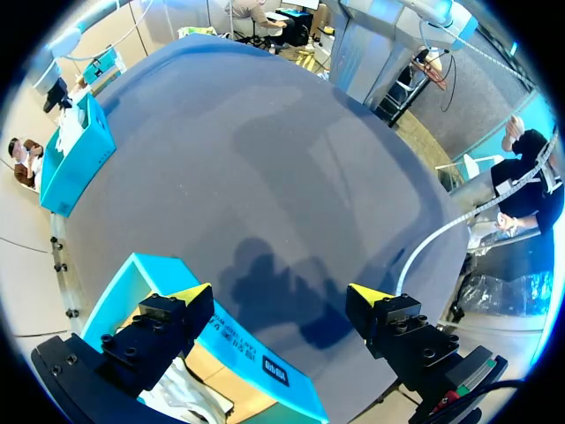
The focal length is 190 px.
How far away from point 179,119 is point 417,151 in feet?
6.567

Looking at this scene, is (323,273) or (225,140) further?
(225,140)

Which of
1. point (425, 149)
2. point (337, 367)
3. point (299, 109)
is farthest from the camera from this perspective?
point (425, 149)

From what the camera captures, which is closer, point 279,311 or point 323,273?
point 279,311

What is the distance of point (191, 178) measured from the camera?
360 millimetres

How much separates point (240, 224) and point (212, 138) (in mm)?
221

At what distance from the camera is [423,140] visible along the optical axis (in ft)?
4.952

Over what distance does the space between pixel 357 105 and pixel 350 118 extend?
7.9 centimetres

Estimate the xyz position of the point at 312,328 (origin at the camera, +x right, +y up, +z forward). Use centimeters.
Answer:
(6.1, -21.3, 30.6)

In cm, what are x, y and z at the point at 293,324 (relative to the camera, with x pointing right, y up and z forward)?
(2.4, -20.2, 30.6)

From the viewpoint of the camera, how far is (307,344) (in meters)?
0.297

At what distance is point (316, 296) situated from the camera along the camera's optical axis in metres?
0.323

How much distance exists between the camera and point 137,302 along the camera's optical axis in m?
0.261

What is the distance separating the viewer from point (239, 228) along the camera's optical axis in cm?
34.4

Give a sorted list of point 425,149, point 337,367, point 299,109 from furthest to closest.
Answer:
point 425,149, point 299,109, point 337,367

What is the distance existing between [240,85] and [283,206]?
1.313ft

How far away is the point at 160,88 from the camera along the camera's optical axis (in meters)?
0.436

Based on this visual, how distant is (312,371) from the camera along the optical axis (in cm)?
27.9

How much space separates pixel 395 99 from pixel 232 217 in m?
2.121

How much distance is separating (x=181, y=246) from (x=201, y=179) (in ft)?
0.472

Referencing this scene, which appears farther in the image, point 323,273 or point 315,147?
point 315,147

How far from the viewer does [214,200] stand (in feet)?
1.159

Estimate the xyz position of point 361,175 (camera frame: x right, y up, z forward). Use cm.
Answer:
(18.7, 9.5, 39.7)
